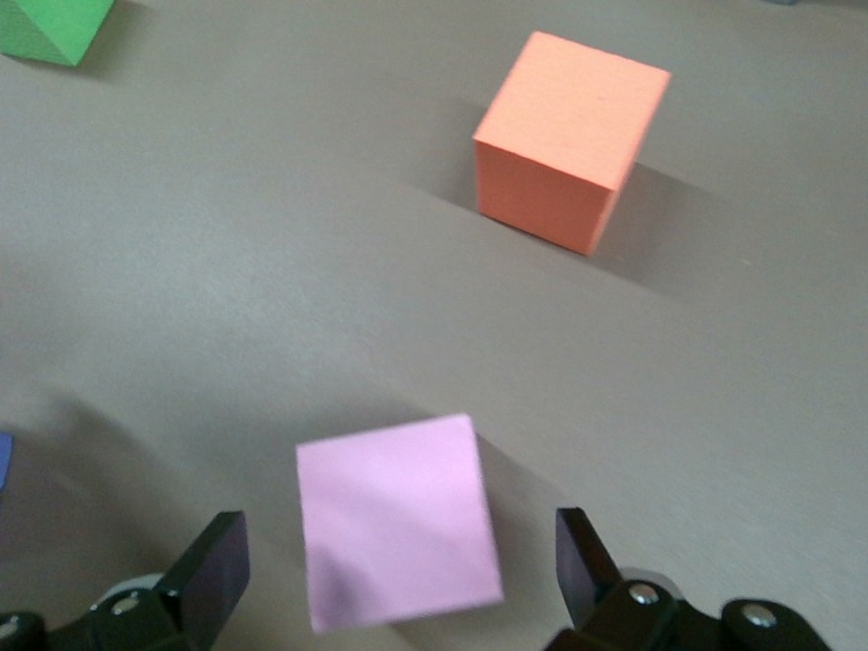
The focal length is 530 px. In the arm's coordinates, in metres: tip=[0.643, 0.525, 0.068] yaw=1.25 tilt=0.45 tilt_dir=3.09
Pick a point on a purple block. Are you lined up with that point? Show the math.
Purple block: at (399, 539)
Where the gripper would land: (405, 518)
Offset right in the image ≈ -0.002 m
Offset up in the image ≈ -0.006 m
Image right, in the arm's axes = (cos(yaw), sin(yaw)) = (cos(1.25), sin(1.25)) = (0.315, 0.949)
Image up, in the arm's axes = (-sin(yaw), cos(yaw)) = (-0.949, 0.315)
Move = offset right * image right + offset up * image up = -0.002 * (0.315, 0.949) + (-0.006) * (-0.949, 0.315) = (0.005, -0.004) m
Goal = tip + move = (0.643, 0.525) + (0.005, -0.004) = (0.648, 0.521) m
Distance to move = sqrt(0.005^2 + (-0.004)^2) = 0.006 m
Lined up (within 0.02 m)? 0.006 < 0.02, so yes
